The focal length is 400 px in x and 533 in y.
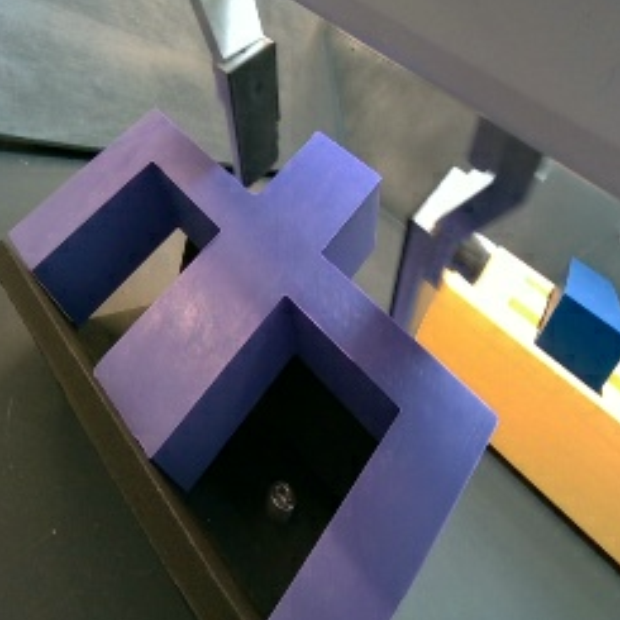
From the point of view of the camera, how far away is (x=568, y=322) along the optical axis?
22.5 cm

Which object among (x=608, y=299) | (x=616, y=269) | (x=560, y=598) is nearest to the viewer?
(x=560, y=598)

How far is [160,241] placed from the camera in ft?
0.58

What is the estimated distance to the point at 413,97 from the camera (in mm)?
545

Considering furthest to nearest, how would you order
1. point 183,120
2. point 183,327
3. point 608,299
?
point 183,120
point 608,299
point 183,327

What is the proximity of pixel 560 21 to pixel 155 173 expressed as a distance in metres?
0.14

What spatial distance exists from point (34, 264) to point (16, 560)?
72 millimetres

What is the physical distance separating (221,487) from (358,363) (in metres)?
0.06

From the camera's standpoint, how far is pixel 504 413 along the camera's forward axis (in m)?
0.23

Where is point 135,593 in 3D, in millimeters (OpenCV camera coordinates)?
(-49, 60, 110)

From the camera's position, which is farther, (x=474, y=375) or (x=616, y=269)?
(x=616, y=269)

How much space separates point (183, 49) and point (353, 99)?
0.29 metres

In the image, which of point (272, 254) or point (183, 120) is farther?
point (183, 120)

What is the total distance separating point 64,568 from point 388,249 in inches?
15.44

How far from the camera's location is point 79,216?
0.14 metres

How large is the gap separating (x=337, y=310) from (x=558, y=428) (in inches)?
6.73

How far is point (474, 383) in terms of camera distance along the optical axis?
0.24 meters

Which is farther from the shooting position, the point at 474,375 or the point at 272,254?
the point at 474,375

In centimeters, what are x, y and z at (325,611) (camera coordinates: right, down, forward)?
(0.3, 5.0, 8.6)

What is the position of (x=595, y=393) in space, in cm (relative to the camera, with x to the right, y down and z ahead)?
(15.6, 3.4, 21.5)

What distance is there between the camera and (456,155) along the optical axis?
51.9 cm

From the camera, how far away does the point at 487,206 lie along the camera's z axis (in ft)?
0.31

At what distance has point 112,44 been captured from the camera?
1.013 ft
